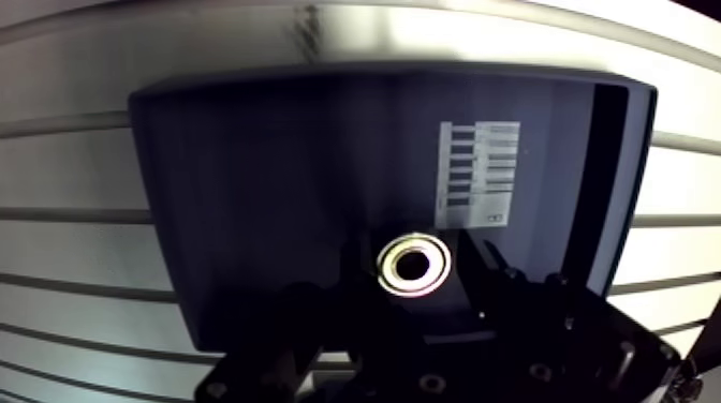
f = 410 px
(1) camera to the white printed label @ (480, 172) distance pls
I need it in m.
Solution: The camera is 0.172m from the white printed label @ (480, 172).
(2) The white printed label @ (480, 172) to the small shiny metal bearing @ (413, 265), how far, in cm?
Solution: Straight line: 5.1cm.
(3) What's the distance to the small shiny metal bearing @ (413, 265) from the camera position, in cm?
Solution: Roughly 18.3cm.
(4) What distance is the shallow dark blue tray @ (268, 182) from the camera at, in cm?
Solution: Estimated at 17.2cm.
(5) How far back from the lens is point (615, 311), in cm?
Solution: Approximately 10.9cm.
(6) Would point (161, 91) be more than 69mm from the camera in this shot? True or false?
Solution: true
